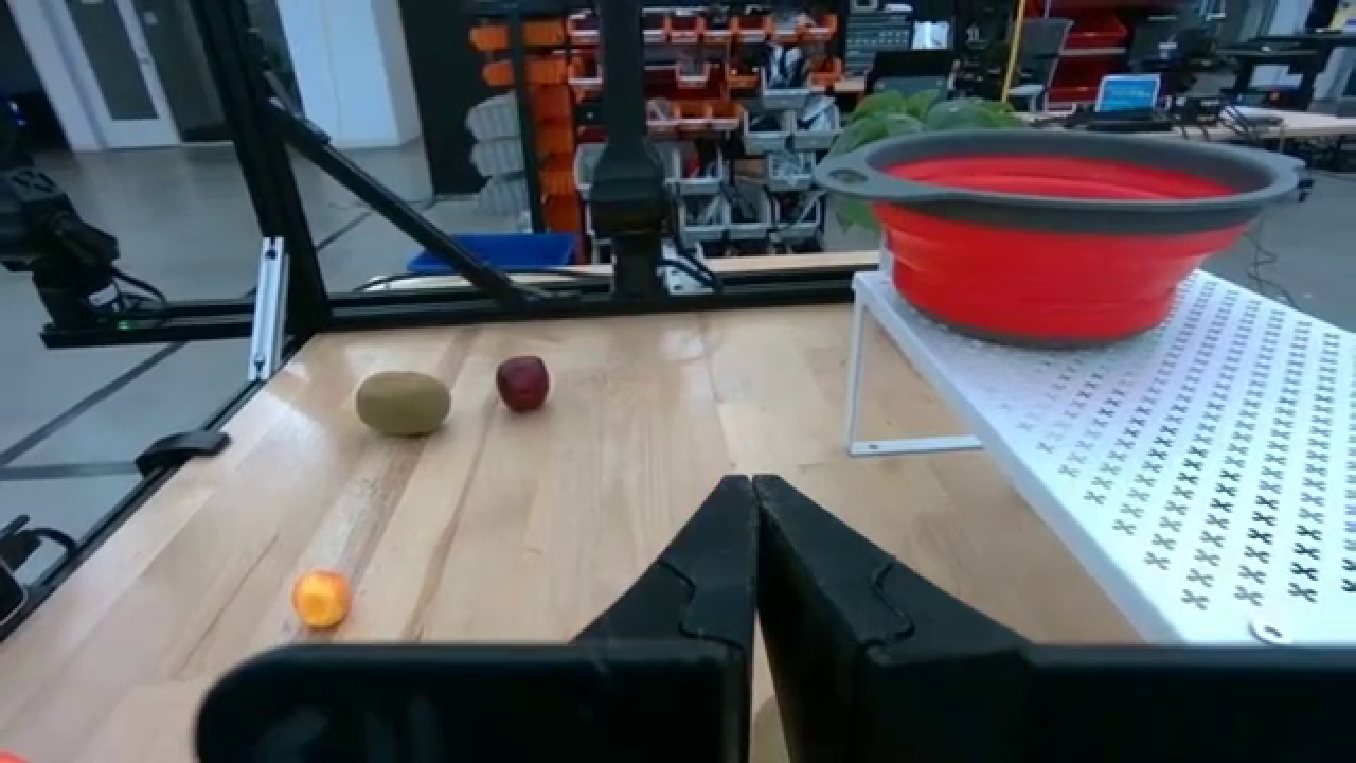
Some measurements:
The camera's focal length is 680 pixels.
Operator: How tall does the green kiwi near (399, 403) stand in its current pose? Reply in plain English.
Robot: Its top is 0.045 m up.
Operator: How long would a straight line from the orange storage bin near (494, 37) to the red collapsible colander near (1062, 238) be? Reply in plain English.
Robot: Roughly 2.670 m in a straight line.
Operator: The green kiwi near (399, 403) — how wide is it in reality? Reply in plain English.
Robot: I'd estimate 0.070 m.
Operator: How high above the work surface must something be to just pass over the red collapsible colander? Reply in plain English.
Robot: It reaches 0.223 m.
